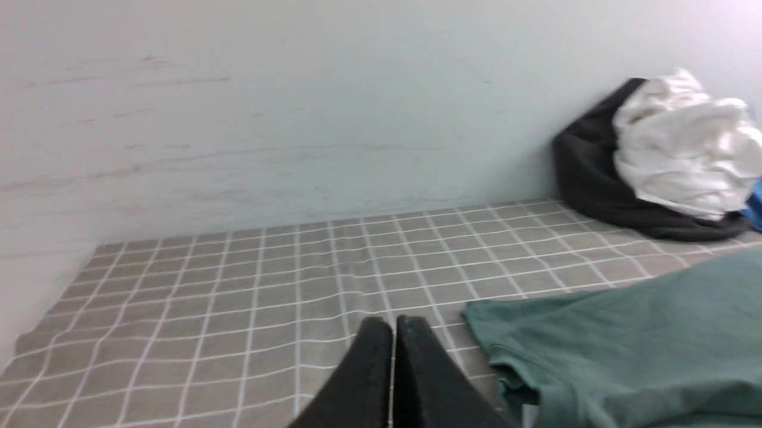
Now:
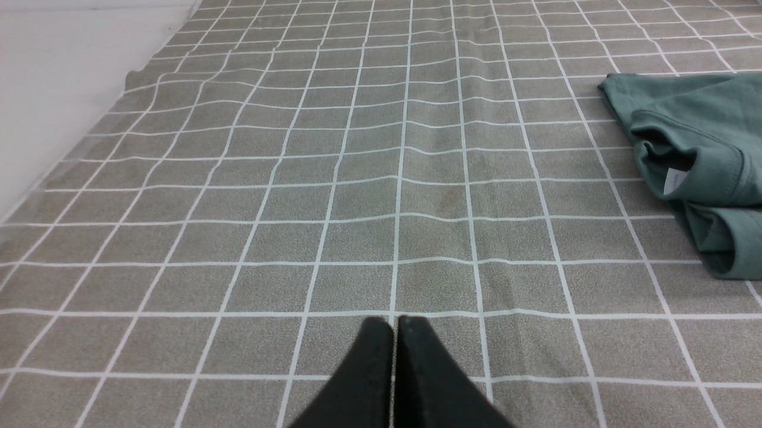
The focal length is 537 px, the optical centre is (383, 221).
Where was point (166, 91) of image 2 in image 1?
[59, 354]
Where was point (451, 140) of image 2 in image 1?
hidden
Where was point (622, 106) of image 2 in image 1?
[482, 334]
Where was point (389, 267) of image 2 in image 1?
out of view
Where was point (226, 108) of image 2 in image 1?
[122, 368]
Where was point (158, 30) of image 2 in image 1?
[50, 282]
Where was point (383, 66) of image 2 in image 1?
[275, 306]
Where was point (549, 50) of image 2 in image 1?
[418, 279]
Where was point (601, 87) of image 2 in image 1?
[463, 315]
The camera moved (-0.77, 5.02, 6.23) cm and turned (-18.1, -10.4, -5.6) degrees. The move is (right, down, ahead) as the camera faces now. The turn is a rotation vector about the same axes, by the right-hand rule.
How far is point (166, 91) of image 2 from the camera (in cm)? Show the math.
Same point in image 1: (59, 354)
Lens distortion: small
Without the rotation = (59, 354) rotated by (18.1, 10.4, 5.6) degrees = (182, 153)
Shift in y = 153 - 91 = 62 px
Pixels from centre = 153 - 221 = -68 px
Depth = (focal length · move down - pixels from centre · move ahead) / shift = (537 · 5.02 - (-68) · 6.23) / 62 = (2695.74 - (-423.64)) / 62 = 3119.38 / 62 = 50.3 cm
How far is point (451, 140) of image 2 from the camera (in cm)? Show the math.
Same point in image 1: hidden, so can't triangulate
Depth by eye ≈ 41.6 cm
